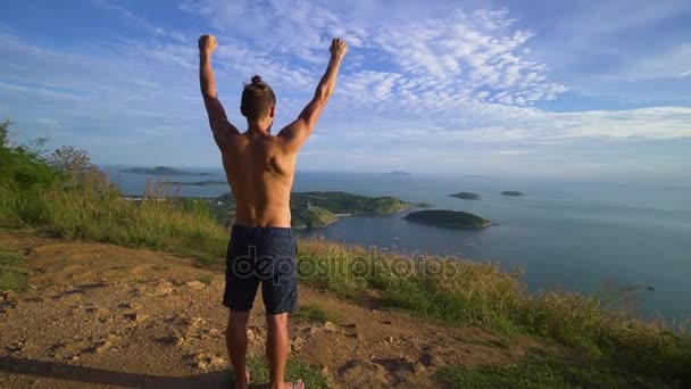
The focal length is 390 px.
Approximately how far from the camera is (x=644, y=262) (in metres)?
14.4

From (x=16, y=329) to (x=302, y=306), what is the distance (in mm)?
2333

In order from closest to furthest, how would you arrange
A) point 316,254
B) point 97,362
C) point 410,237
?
point 97,362, point 316,254, point 410,237

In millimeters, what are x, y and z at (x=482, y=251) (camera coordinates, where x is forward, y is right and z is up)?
(13352, 4747, -1989)

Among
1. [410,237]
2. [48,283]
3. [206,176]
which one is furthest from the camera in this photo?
[206,176]

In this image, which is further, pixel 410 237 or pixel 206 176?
pixel 206 176

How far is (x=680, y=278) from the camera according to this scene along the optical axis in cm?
1162

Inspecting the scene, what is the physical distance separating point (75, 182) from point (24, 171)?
44.8 inches

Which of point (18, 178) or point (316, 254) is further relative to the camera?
point (18, 178)

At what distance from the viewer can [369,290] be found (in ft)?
17.8

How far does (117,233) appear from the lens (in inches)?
238

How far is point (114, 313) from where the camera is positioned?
3.31m

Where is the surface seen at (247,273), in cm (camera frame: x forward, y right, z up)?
(208, -53, -43)

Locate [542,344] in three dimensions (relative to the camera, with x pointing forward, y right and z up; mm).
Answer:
(4129, 2114, -1602)

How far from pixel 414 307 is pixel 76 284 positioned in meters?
3.72

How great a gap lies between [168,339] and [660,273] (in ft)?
49.1

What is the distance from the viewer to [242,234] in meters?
2.08

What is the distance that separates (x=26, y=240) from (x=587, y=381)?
6987mm

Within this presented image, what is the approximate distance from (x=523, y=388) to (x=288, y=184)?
230cm

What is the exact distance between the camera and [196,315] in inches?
138

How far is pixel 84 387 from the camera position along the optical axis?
228 cm

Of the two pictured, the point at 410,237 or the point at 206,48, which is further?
the point at 410,237

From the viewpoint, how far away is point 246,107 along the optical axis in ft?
6.64
